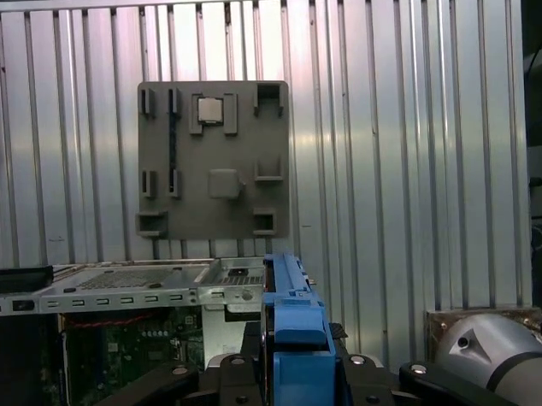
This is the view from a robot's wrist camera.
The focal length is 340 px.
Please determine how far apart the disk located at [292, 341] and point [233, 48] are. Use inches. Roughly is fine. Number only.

18

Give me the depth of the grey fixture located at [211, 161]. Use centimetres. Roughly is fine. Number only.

47

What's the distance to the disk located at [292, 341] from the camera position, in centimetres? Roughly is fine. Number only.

12

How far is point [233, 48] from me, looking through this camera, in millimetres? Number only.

477

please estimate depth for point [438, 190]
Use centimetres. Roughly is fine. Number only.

48

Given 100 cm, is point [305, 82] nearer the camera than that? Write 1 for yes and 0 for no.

1

